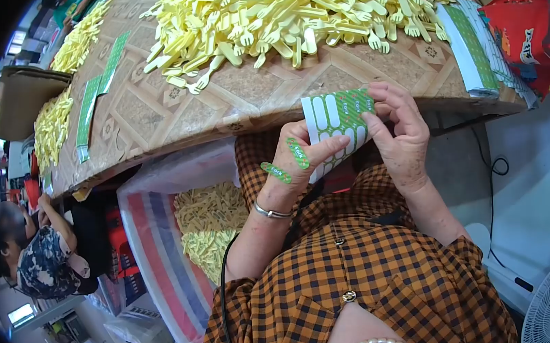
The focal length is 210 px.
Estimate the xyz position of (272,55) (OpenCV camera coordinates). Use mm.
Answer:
(-9, -222, 358)

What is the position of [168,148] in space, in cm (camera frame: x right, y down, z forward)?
(-23.5, -5.6, 42.3)

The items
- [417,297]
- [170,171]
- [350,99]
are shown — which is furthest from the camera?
[170,171]

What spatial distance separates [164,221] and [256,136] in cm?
77.0

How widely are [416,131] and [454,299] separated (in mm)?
190

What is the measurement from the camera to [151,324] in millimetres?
1026

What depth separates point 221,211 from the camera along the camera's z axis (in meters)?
1.024

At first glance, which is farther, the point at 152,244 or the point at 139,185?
the point at 152,244

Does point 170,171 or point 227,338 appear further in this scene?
point 170,171

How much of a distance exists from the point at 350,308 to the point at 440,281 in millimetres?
103

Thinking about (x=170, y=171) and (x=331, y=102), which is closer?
(x=331, y=102)

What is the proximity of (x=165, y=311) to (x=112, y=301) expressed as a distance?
730mm

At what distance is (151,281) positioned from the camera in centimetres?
70.7

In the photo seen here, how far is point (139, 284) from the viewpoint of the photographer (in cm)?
125.9

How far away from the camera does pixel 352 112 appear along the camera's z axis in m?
0.246

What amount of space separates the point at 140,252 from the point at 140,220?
0.142 meters

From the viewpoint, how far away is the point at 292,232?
411 mm

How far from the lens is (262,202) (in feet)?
0.930

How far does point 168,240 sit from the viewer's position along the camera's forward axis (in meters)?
0.941

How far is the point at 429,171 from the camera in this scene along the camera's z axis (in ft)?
3.372

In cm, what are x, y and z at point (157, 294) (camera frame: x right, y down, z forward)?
(-53.0, 51.1, 70.0)

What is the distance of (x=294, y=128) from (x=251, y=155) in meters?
0.257

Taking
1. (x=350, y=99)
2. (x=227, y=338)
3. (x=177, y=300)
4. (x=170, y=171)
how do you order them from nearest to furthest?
1. (x=227, y=338)
2. (x=350, y=99)
3. (x=170, y=171)
4. (x=177, y=300)
